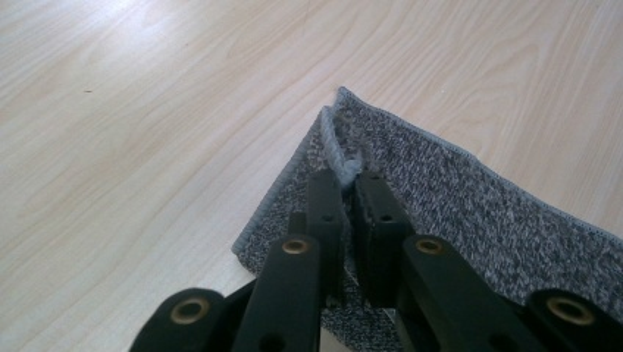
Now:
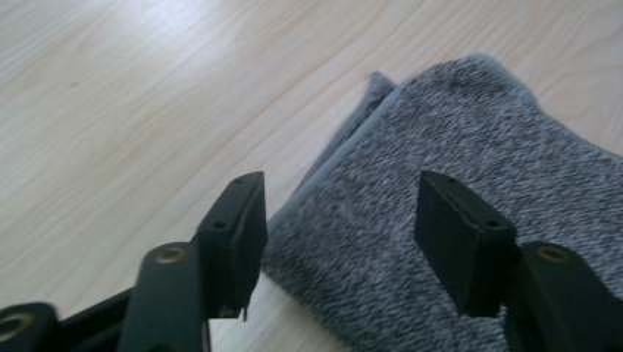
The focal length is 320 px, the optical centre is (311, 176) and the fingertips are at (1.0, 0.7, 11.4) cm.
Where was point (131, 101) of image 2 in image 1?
[142, 107]
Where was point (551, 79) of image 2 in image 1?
[467, 93]
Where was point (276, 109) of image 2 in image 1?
[265, 114]
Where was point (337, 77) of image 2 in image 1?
[311, 88]
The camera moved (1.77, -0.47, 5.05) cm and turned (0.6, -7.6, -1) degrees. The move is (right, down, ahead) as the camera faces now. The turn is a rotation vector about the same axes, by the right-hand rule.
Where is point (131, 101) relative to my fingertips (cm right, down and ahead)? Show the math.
Match in image 1: (142, 107)
Lens distortion: small
Corrected for the turn = (142, 107) rotated by (-0.6, 7.6, 1) degrees = (194, 112)
Disparity in x = 194 - 131 = 63 px
Pixels from centre = 194 - 311 = -117 px
Depth = (focal length · move right - pixels from centre · move ahead) / disparity = (320 · 1.77 - (-117) · 5.05) / 63 = (566.4 - (-590.85)) / 63 = 1157.25 / 63 = 18.4 cm
Right of the camera ≈ -10.5 cm
Down from the camera ≈ -4.3 cm
From the fingertips = (right, down, depth) - fingertips = (-10.5, -4.3, 18.4) - (1.0, 0.7, 11.4) = (-11.5, -5.0, 7.0) cm
Would closing now pinch that exact spot? no
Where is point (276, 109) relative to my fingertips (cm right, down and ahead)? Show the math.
Match in image 1: (265, 114)
Lens distortion: small
Corrected for the turn = (265, 114) rotated by (-0.6, 7.6, 1) degrees = (309, 118)
Disparity in x = 309 - 276 = 33 px
Pixels from centre = 309 - 311 = -2 px
Depth = (focal length · move right - pixels from centre · move ahead) / disparity = (320 · 1.77 - (-2) · 5.05) / 33 = (566.4 - (-10.1)) / 33 = 576.5 / 33 = 17.5 cm
Right of the camera = (x - centre x) · depth / focal length = (276 - 311) · 17.5 / 320 = -1.9 cm
Down from the camera = (y - centre y) · depth / focal length = (109 - 176) · 17.5 / 320 = -3.7 cm
From the fingertips = (right, down, depth) - fingertips = (-1.9, -3.7, 17.5) - (1.0, 0.7, 11.4) = (-2.9, -4.4, 6.1) cm
Would closing now pinch that exact spot? no
